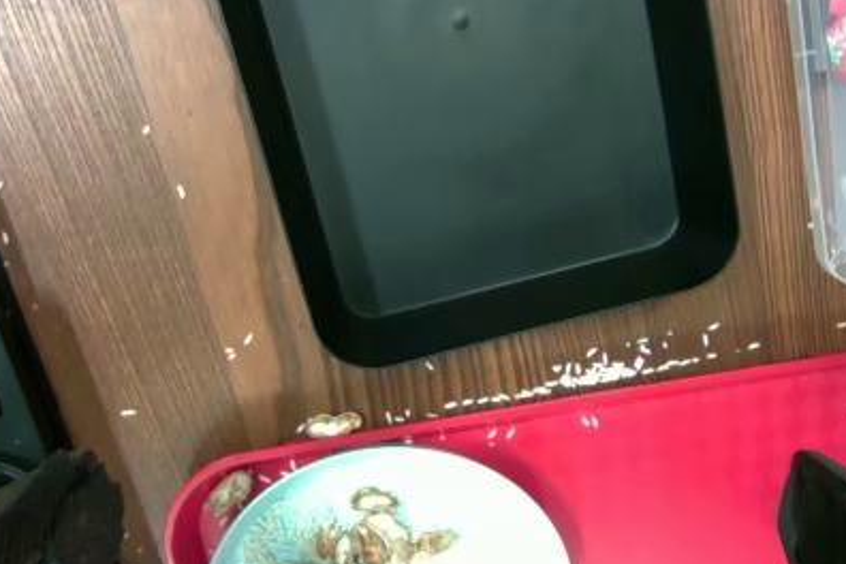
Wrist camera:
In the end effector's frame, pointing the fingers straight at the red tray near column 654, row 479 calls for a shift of 107 millimetres right and 200 millimetres down.
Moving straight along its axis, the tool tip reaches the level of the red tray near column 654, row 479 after 202 millimetres.
